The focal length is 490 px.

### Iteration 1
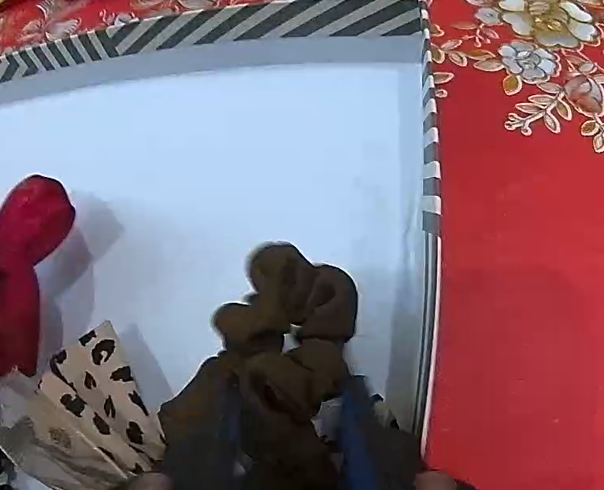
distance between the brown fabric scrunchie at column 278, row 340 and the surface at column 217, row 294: 49 millimeters.
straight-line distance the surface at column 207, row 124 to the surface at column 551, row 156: 143 millimeters.
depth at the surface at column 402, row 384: 143 millimeters.
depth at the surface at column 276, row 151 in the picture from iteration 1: 191 millimeters.
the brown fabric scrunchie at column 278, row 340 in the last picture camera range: 126 millimeters.

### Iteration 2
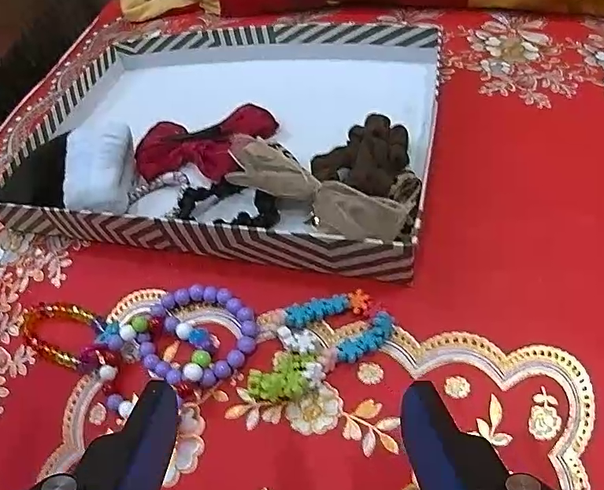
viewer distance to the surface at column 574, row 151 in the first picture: 168 millimeters.
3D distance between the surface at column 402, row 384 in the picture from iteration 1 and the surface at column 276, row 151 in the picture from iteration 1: 102 millimeters.
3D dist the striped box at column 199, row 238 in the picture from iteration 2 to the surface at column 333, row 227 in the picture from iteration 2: 78 millimeters.
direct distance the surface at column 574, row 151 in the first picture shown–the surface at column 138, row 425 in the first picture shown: 183 millimeters.
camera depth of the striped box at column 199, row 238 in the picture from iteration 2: 278 millimeters.
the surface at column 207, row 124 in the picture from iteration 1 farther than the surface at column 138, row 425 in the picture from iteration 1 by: 77 millimeters.
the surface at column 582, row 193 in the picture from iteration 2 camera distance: 279 millimeters.
